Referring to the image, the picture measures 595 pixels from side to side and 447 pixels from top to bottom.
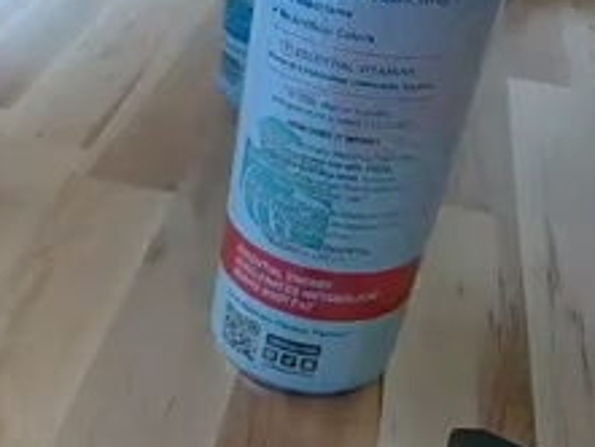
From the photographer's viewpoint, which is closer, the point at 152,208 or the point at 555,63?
the point at 152,208

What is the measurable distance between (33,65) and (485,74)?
0.763 ft

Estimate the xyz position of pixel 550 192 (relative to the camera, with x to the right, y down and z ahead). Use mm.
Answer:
(101, -11, 395)

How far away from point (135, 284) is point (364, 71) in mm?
125

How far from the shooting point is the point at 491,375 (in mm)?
289

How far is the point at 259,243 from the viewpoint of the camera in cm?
24.4

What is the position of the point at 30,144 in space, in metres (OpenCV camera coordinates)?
(-0.115, -0.035, 0.368)

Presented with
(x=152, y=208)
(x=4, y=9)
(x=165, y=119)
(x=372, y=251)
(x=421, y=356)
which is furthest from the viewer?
(x=4, y=9)

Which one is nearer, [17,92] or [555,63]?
[17,92]

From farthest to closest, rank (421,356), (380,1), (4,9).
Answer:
(4,9) → (421,356) → (380,1)

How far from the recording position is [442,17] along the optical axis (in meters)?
0.205

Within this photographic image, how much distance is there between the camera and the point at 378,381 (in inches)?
10.96

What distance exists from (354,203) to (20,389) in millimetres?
110

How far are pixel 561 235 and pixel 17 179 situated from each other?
0.703 feet

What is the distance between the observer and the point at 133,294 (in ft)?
0.961

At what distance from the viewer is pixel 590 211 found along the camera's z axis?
38.7cm

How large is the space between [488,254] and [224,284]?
124mm

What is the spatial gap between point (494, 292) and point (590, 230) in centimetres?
6.7

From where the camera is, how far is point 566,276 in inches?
13.54

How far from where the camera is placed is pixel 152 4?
0.520 m

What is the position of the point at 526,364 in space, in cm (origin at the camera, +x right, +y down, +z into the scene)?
(7.1, 4.6, 29.7)

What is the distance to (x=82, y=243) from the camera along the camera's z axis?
31.3 centimetres
